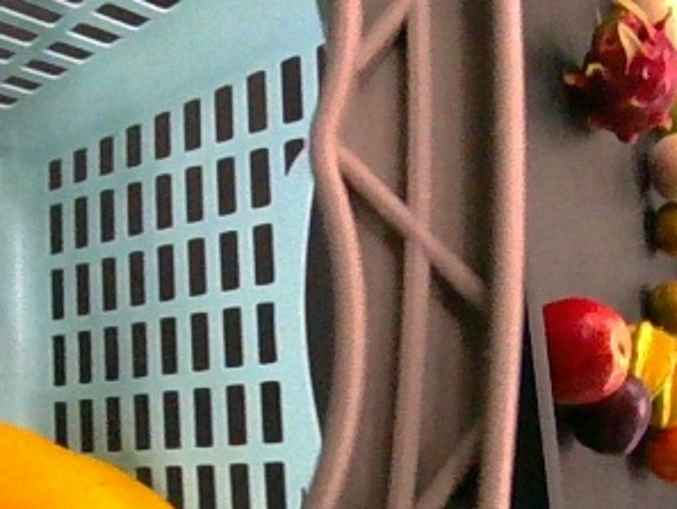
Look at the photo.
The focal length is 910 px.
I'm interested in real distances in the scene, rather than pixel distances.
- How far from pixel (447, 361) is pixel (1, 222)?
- 32.5 cm.
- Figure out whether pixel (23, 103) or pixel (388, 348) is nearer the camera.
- Pixel (388, 348).
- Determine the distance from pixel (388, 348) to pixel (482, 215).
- 1.5 cm.
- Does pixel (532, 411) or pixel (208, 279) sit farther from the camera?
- Pixel (532, 411).
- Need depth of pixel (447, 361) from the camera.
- 7.2 cm.
